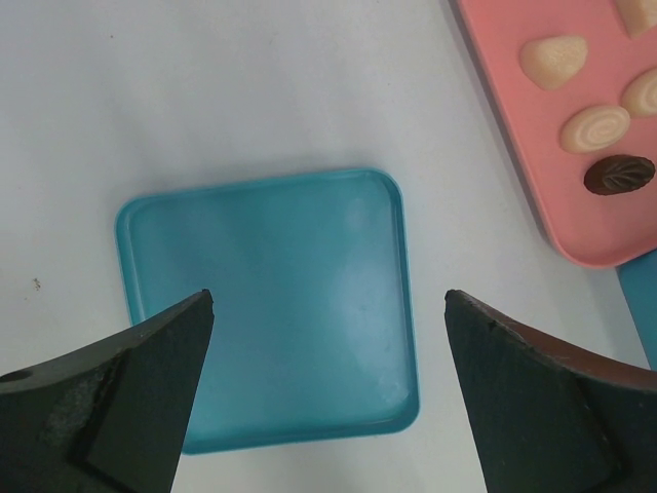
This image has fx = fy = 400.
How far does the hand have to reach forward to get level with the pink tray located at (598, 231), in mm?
93 mm
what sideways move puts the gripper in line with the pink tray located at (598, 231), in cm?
17.8 cm to the right
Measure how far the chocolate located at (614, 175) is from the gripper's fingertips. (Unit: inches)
8.1 in
